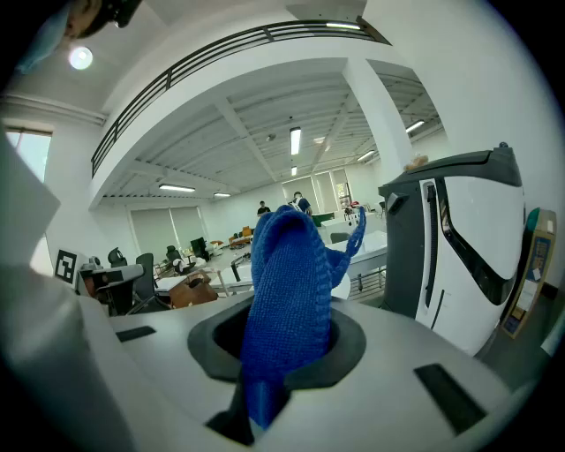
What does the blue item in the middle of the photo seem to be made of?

It seems to be made of knitted or woven fabric.

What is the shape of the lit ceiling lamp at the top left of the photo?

Round

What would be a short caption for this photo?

Gripper's view of blue fabric in a bright workspace

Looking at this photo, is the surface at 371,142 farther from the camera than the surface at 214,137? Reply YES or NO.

YES

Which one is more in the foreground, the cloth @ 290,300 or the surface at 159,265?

the cloth @ 290,300

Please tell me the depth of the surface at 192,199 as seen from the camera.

534 centimeters

